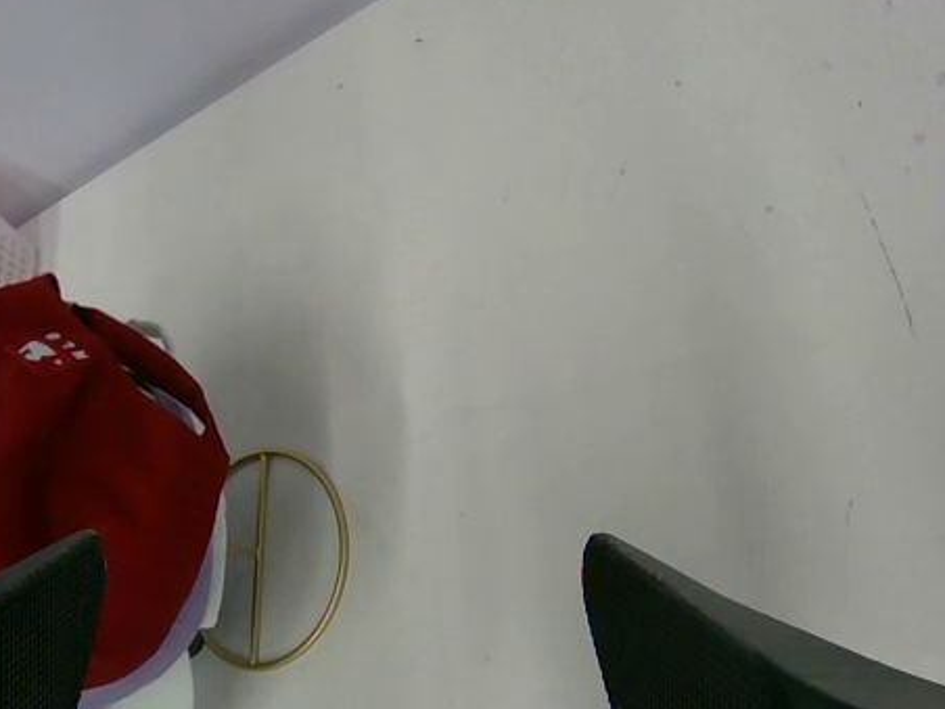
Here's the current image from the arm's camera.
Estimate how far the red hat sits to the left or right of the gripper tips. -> 12.5 cm to the left
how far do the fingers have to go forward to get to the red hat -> Approximately 11.7 cm
